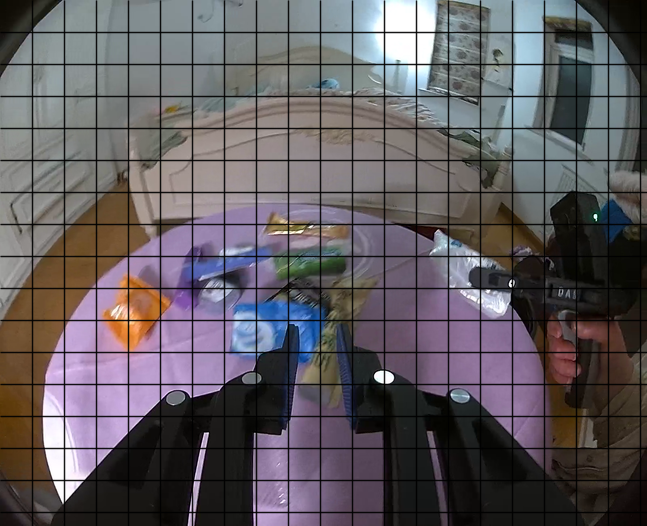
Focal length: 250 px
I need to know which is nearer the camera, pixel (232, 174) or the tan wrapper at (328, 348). The tan wrapper at (328, 348).
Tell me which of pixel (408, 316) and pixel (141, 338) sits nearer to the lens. Pixel (141, 338).
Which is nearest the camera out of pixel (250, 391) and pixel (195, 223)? Pixel (250, 391).
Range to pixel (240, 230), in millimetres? 337mm.
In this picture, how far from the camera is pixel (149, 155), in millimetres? 862mm.
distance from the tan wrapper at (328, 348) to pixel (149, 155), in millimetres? 1197mm.
